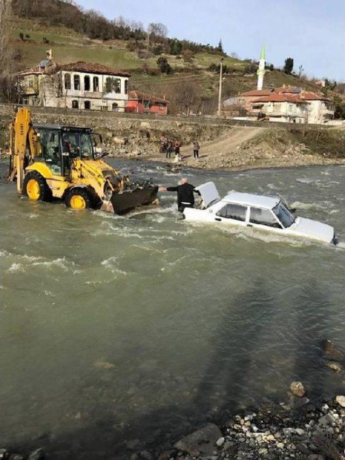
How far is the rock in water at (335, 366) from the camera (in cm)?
567.6
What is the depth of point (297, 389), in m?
5.15
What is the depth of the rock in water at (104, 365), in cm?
553.9
